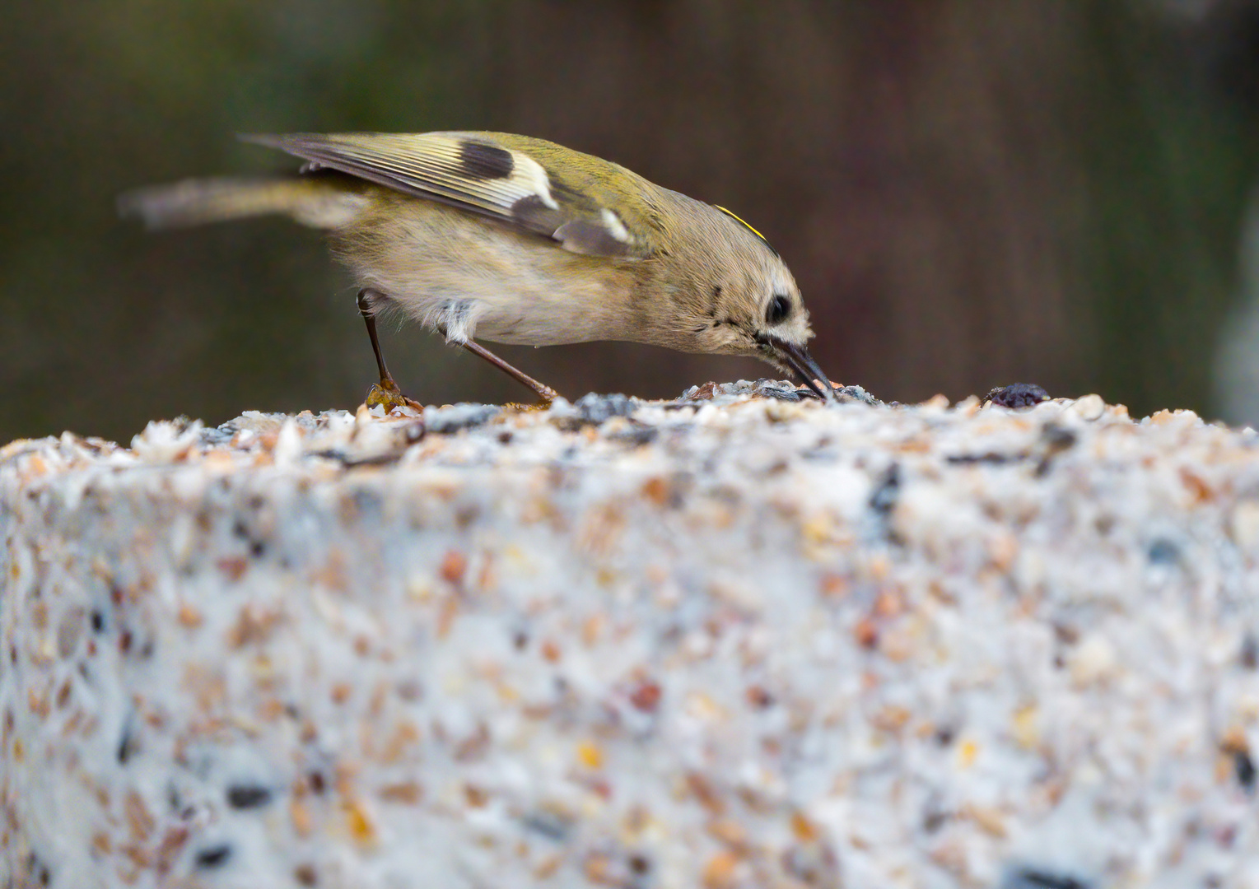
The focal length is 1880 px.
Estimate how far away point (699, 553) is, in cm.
13.3
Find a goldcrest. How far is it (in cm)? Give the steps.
Location: (518, 249)
Endpoints: (125, 197), (804, 309)
Span in pixels = sqrt((804 - 125)**2 + (309 - 197)**2) = 688 px
Physical span ~ 8.4 cm
Depth = focal length * physical span / span in pixels = 1880 * 8.4 / 688 = 23.0 cm
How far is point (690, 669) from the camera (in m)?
0.132
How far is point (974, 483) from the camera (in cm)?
13.4
